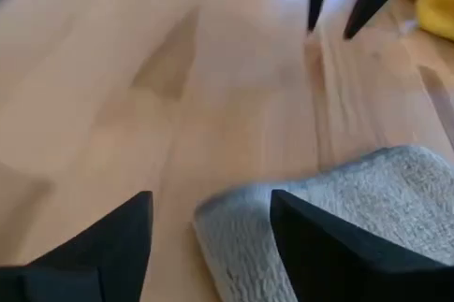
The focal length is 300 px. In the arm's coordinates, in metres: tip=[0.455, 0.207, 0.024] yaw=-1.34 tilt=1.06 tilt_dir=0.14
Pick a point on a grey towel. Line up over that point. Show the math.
Grey towel: at (396, 192)
Spot straight below the gripper: (201, 230)
Offset right in the picture ≈ 0.104 m
Offset up in the picture ≈ 0.029 m
Picture right, in the arm's axes = (cos(yaw), sin(yaw)) = (cos(-1.34), sin(-1.34)) = (0.229, -0.973)
Picture up, in the arm's axes = (-sin(yaw), cos(yaw)) = (0.973, 0.229)
Move = offset right × picture right + offset up × picture up = 0.104 × (0.229, -0.973) + 0.029 × (0.973, 0.229) = (0.052, -0.095) m
Goal = tip + move = (0.455, 0.207) + (0.052, -0.095) = (0.507, 0.112) m
Length of the move = √(0.052² + (-0.095)²) = 0.108 m
Lined up already (within 0.02 m)? 0.108 ≥ 0.02, so no
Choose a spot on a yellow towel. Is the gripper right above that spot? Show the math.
Yellow towel: at (447, 4)
Spot straight below the gripper: (201, 230)
Offset right in the picture ≈ 0.234 m
Offset up in the picture ≈ 0.231 m
Picture right, in the arm's axes = (cos(yaw), sin(yaw)) = (cos(-1.34), sin(-1.34)) = (0.229, -0.973)
Picture up, in the arm's axes = (-sin(yaw), cos(yaw)) = (0.973, 0.229)
Move = offset right × picture right + offset up × picture up = 0.234 × (0.229, -0.973) + 0.231 × (0.973, 0.229) = (0.278, -0.175) m
Goal = tip + move = (0.455, 0.207) + (0.278, -0.175) = (0.733, 0.032) m
Length of the move = √(0.278² + (-0.175)²) = 0.328 m
Lined up (within 0.02 m)? 0.328 ≥ 0.02, so no
